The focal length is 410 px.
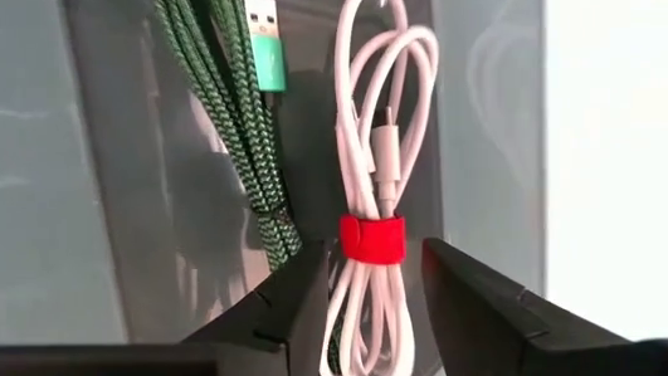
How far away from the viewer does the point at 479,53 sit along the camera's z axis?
0.430 ft

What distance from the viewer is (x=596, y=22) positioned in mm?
134

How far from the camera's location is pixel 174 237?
14.0 centimetres

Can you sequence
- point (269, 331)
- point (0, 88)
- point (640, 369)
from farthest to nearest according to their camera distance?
point (0, 88)
point (269, 331)
point (640, 369)

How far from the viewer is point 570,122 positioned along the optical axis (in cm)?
13.8

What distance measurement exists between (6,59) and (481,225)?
16.0cm

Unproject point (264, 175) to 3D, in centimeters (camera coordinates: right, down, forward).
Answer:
(-2.1, -0.4, 12.5)

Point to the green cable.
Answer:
(229,131)

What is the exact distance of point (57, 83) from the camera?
13.0 centimetres

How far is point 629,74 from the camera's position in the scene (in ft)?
0.451

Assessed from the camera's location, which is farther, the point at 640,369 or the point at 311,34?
the point at 311,34

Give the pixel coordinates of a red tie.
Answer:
(371, 239)

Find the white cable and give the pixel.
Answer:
(374, 143)

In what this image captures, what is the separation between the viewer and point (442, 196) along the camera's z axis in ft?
0.455

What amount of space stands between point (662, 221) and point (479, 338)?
124 mm

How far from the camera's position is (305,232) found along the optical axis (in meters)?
0.142

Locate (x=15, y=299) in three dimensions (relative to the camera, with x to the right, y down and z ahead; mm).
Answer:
(-105, 37, 137)

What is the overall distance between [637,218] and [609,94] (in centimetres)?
4.7

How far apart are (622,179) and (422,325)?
0.294 ft

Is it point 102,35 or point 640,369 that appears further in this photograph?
point 102,35
